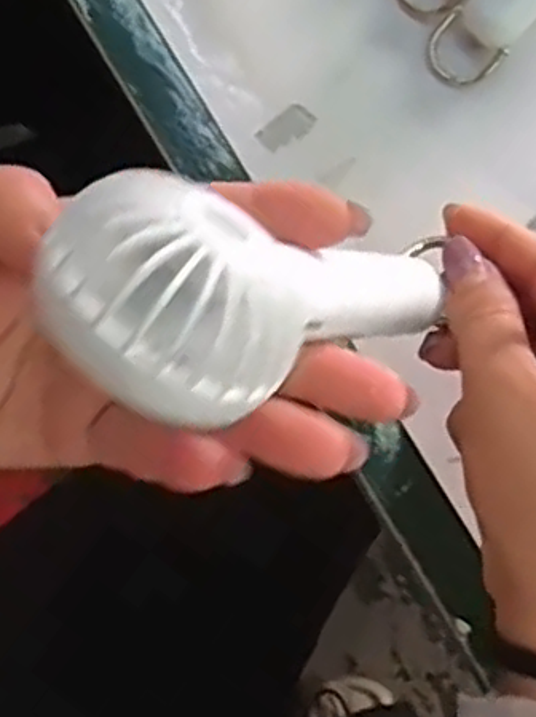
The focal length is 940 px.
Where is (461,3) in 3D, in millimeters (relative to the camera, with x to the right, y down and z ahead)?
(78, -142, 370)

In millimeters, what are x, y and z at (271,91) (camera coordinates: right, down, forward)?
(2, -106, 371)

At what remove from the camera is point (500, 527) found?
249mm

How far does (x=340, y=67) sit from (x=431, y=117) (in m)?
0.042

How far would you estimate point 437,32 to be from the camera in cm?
37.2

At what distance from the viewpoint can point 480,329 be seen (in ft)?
0.881

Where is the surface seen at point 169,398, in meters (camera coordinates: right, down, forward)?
(-0.019, 0.008, 0.185)

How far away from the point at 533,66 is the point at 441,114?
1.73 inches

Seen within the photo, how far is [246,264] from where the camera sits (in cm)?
20.2

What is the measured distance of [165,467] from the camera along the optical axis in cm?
23.5

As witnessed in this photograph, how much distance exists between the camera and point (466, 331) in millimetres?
273

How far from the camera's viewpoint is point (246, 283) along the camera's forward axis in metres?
0.204

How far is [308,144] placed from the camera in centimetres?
36.7

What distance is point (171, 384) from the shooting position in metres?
0.183
